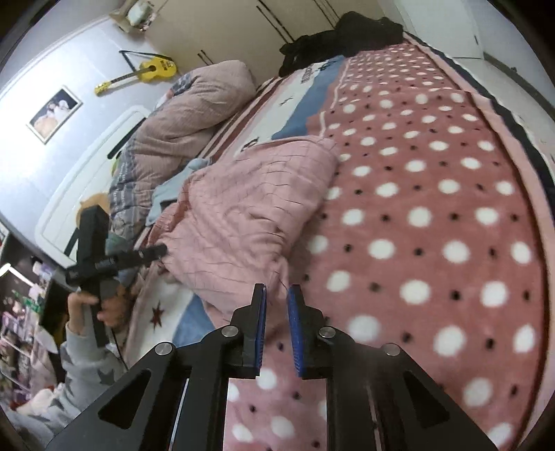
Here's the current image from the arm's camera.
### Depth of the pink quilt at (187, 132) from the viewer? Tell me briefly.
Around 28.7 inches.

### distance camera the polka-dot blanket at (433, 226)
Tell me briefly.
Estimated at 4.9 inches.

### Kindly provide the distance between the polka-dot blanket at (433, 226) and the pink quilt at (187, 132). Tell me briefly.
That's roughly 33.9 inches.

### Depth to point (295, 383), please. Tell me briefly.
It's 4.9 inches away.

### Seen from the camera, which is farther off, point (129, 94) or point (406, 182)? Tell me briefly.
Point (129, 94), I'd say.

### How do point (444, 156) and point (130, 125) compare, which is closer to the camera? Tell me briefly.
Point (444, 156) sits closer.

